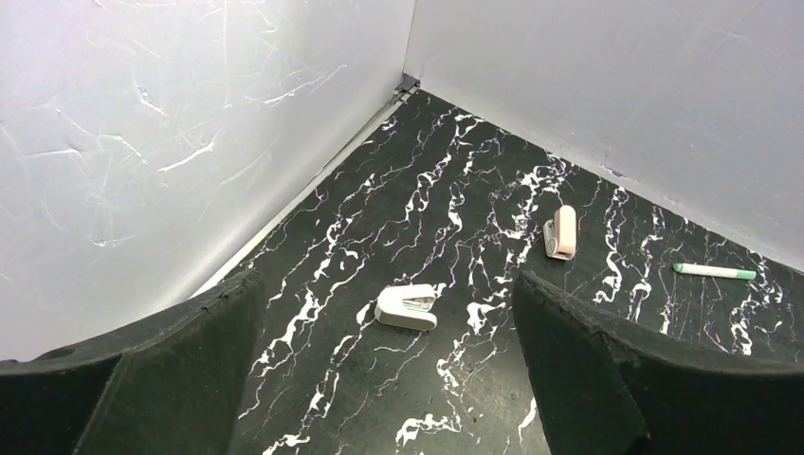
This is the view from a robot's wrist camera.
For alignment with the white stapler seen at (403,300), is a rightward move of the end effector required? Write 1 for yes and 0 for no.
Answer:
1
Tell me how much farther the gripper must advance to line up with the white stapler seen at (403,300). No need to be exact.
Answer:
14 cm
